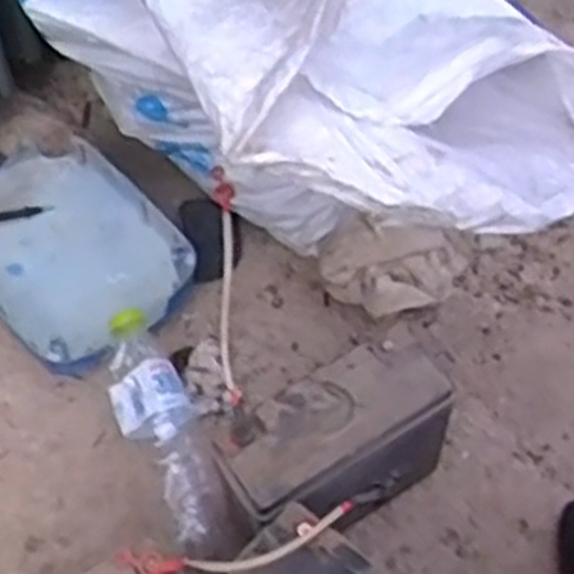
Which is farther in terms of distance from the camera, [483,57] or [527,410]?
[527,410]

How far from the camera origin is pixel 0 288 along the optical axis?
37.36 inches

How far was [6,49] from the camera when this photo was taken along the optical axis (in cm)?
102.2

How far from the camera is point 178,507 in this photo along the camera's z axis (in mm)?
812

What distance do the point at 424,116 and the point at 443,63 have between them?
0.190 feet

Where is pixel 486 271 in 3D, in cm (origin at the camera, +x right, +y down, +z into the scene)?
(20.8, -1.6, 99.6)

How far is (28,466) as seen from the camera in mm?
884

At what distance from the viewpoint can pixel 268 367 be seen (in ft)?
3.065

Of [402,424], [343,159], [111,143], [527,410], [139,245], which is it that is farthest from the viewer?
[111,143]

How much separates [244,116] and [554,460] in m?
0.476

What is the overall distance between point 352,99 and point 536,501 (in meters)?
0.416

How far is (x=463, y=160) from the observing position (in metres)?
0.654

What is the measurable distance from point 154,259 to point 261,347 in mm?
145

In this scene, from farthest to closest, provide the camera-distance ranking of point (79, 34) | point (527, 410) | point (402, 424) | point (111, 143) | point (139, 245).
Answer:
point (111, 143), point (139, 245), point (527, 410), point (79, 34), point (402, 424)

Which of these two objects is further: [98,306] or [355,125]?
[98,306]

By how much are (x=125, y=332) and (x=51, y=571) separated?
212 mm

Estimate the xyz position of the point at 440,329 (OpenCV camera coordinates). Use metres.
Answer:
(0.152, 0.042, 0.950)

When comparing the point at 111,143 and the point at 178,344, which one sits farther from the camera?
the point at 111,143

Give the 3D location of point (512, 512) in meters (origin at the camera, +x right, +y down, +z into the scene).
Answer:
(0.199, 0.199, 0.857)

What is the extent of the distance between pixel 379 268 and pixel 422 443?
18.5 cm

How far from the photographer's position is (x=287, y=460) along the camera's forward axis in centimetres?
70.4

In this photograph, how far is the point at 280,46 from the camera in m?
0.616

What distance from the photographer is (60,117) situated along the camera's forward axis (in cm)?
111.6
